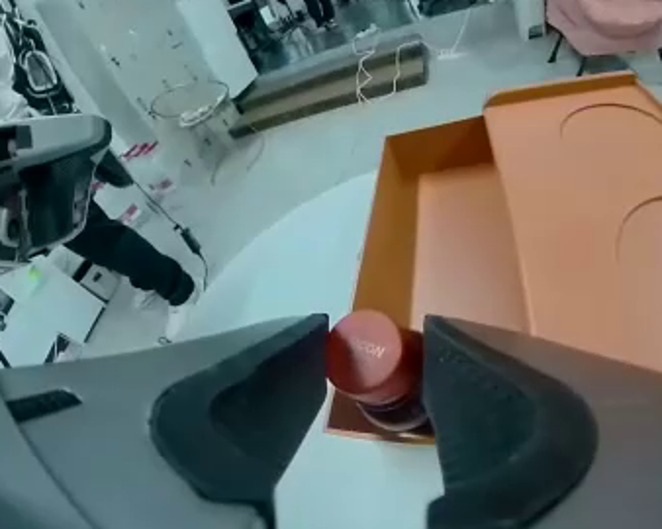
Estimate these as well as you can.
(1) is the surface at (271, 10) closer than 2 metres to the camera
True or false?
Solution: False.
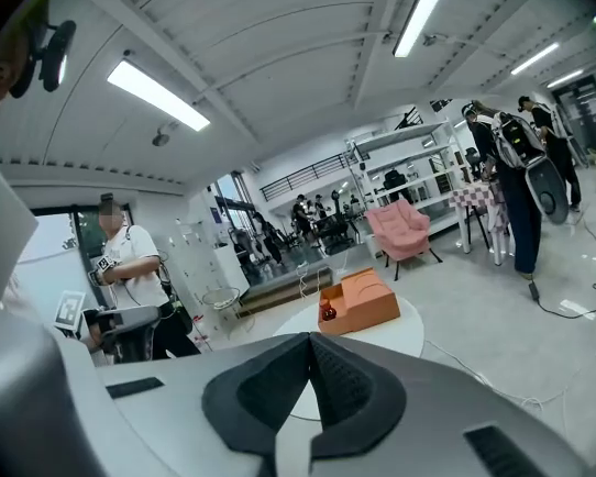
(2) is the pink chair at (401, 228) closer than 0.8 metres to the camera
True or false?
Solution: False.
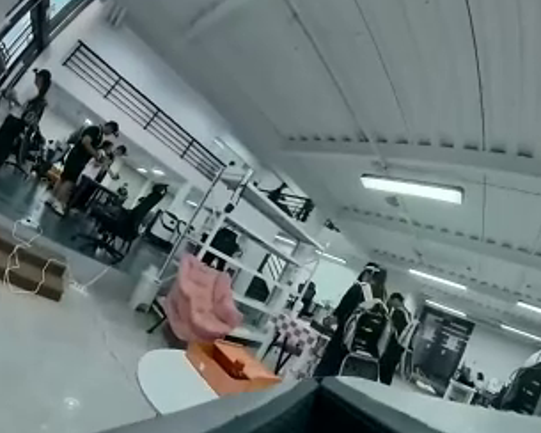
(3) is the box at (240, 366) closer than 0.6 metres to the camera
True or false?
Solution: False.
